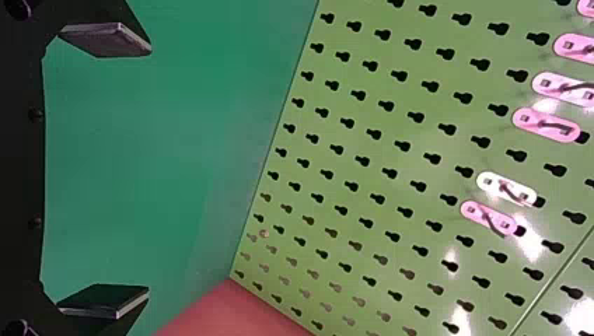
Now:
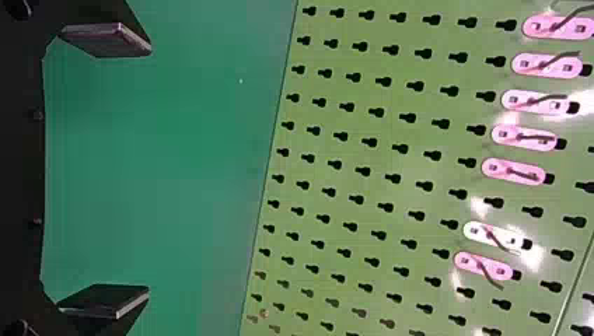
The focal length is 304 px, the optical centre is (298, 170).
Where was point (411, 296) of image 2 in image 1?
[409, 237]
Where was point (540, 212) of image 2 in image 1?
[562, 172]
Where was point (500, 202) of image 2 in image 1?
[523, 156]
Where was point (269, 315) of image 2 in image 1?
[268, 236]
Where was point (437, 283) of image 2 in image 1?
[438, 228]
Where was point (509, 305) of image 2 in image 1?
[505, 259]
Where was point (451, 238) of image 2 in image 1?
[463, 187]
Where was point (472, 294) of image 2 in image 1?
[471, 243]
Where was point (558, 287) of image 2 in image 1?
[559, 248]
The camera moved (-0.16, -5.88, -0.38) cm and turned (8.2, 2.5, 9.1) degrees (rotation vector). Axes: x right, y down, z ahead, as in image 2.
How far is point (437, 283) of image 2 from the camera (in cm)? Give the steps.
Same point in image 1: (438, 228)
Lens distortion: small
Corrected for the turn = (438, 228) rotated by (-8.2, -2.5, -9.1) degrees = (437, 250)
Shift in y = 250 - 283 = -33 px
Pixels from centre = 250 - 170 = 80 px
Depth = (focal length × move down - pixels from centre × move ahead) / shift = (304 × (-5.88) - 80 × (-0.38)) / (-33) = (-1787.52 - (-30.4)) / (-33) = -1757.12 / (-33) = 53.2 cm
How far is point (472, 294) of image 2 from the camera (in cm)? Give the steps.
Same point in image 1: (471, 243)
Lens distortion: small
Corrected for the turn = (471, 243) rotated by (-8.2, -2.5, -9.1) degrees = (473, 260)
Shift in y = 260 - 294 = -34 px
Pixels from centre = 260 - 170 = 90 px
Depth = (focal length × move down - pixels from centre × move ahead) / shift = (304 × (-5.88) - 90 × (-0.38)) / (-34) = (-1787.52 - (-34.2)) / (-34) = -1753.32 / (-34) = 51.6 cm
